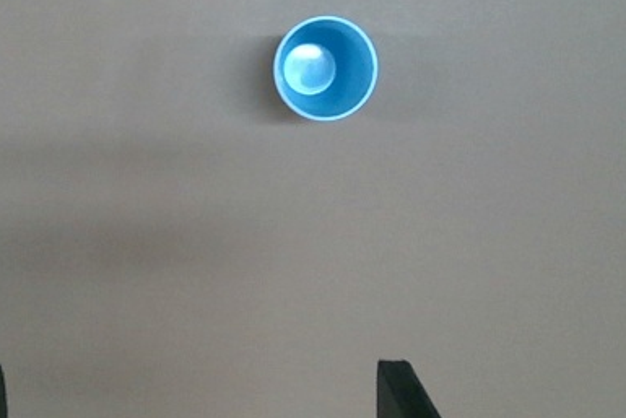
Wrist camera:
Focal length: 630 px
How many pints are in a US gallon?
There are 8 pints in a US gallon.
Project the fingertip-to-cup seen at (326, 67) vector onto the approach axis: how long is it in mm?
422 mm
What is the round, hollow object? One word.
Cup
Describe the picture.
A blue cup, seen from above, sits on a plain greyish-brown surface, with dark gripper fingers at the bottom edge.
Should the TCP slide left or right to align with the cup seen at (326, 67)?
Right
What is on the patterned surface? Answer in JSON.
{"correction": "the surface is plain, not patterned", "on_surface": "a blue cup"}
